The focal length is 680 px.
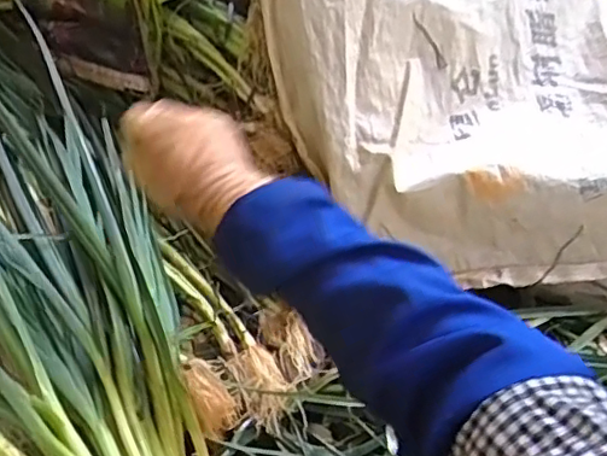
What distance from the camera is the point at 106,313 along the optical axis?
0.59m

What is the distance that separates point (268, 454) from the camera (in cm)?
72.1

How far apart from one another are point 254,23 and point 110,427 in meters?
0.48

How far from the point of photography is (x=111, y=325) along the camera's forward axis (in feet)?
1.90

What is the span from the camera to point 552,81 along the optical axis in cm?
88.6

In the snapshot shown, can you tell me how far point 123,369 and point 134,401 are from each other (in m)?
0.04

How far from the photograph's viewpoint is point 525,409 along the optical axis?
0.35m

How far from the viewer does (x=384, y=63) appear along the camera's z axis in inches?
30.80

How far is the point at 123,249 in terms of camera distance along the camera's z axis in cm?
62.2

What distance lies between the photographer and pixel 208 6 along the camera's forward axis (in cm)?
79.3

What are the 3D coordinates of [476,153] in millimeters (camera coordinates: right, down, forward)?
(209, -87, 837)

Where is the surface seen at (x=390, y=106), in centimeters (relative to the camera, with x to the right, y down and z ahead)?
(9.9, -13.6, 79.2)

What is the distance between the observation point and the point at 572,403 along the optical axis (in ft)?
1.12

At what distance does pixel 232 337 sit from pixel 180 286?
3.22 inches

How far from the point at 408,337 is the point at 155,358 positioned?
0.24 m

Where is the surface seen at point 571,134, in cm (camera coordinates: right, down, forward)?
(34.0, -11.6, 87.9)
